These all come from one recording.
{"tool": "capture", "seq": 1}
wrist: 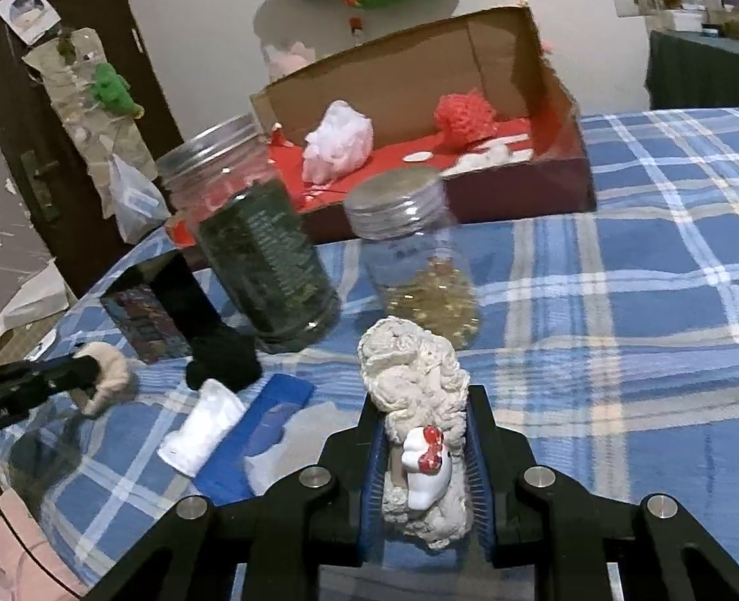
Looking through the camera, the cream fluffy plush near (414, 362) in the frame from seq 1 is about 11.0 cm away.
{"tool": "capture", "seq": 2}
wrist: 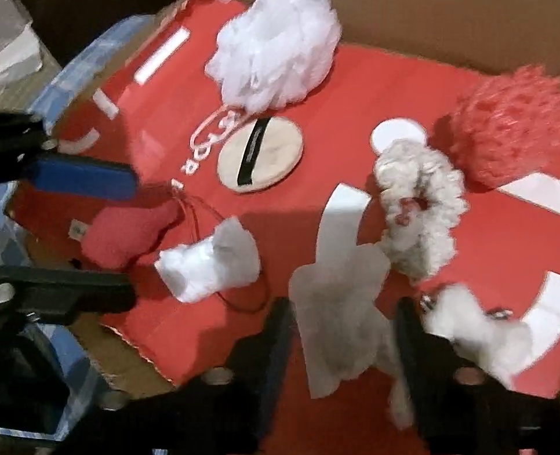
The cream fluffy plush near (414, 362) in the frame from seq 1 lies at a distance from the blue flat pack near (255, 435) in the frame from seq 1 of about 9.5 cm.
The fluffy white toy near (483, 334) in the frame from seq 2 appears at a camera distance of 12.0 cm.
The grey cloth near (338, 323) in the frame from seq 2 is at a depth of 13.6 cm.
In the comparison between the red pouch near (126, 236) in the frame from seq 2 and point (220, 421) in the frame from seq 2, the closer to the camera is point (220, 421) in the frame from seq 2.
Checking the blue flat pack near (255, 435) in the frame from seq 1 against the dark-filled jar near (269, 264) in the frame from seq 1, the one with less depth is the blue flat pack.
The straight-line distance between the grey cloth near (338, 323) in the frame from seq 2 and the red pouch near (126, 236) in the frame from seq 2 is 13.0 cm.
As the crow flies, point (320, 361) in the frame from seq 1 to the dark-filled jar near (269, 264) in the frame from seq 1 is 5.5 cm.
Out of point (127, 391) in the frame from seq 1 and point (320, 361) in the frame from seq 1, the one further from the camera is point (127, 391) in the frame from seq 1.
